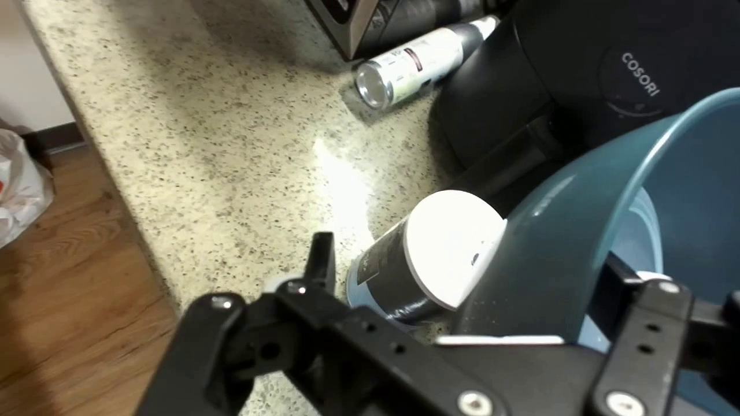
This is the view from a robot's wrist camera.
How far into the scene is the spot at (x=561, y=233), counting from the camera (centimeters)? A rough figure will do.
The spot at (x=561, y=233) has a depth from the camera of 14cm.
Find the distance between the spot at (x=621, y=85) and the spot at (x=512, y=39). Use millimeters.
The 3D distance between the spot at (x=621, y=85) and the spot at (x=512, y=39) comes to 108mm.
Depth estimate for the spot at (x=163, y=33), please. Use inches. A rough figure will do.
The spot at (x=163, y=33) is at a depth of 17in.
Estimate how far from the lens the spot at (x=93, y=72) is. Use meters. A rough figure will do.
Measured from the camera, the spot at (x=93, y=72) is 0.38m away.
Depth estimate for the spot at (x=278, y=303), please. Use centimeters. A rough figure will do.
The spot at (x=278, y=303) appears at a camera distance of 11cm.
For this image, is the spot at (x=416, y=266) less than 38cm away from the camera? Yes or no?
Yes
